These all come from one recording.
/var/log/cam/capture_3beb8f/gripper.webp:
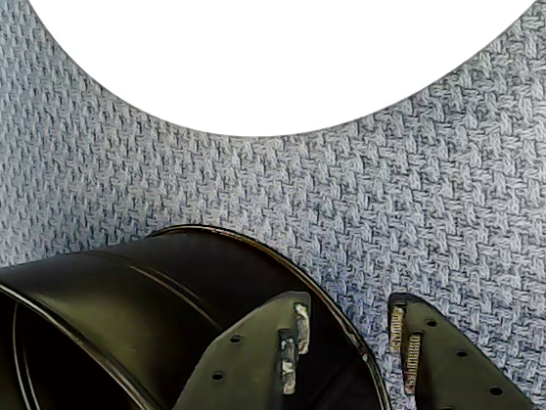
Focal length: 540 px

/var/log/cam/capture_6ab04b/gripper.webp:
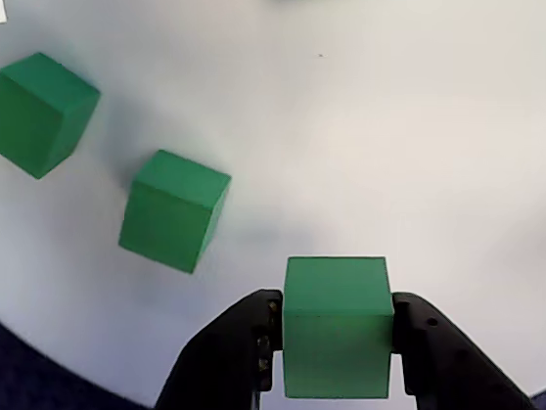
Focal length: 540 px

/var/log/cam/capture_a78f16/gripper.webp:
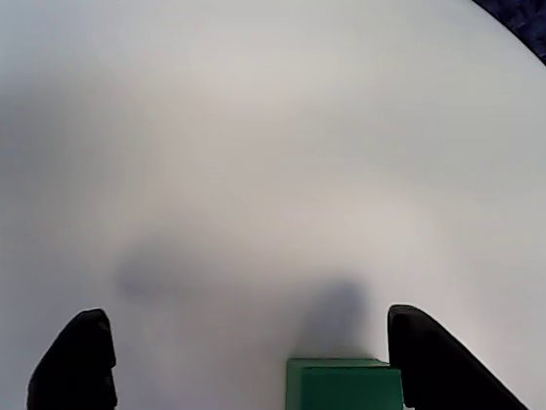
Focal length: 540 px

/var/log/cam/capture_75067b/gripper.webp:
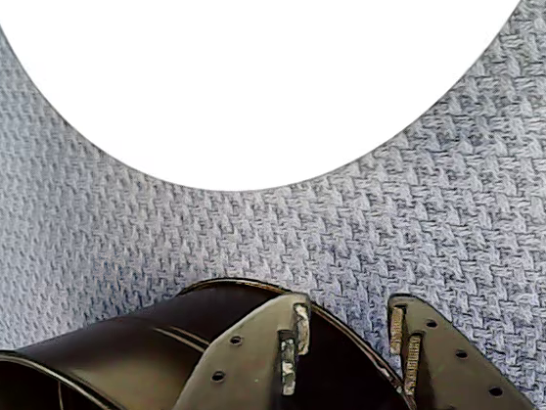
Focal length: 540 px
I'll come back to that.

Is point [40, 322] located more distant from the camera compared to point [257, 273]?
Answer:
Yes
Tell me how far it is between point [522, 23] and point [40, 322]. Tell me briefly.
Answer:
roughly 31 cm
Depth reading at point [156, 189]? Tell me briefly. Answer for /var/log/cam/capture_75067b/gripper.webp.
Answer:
I'd estimate 23 cm.
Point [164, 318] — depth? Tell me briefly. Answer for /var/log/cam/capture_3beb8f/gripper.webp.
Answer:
Looks like 14 cm.
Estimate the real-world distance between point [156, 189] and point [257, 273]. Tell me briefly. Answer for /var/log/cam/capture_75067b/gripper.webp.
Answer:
It comes to 6 cm.
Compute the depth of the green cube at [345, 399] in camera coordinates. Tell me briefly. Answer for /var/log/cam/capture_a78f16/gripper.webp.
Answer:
The depth is 11 cm.
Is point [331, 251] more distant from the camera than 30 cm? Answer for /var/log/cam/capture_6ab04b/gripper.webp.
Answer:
No
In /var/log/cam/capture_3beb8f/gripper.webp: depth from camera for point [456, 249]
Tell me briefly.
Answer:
17 cm or so.
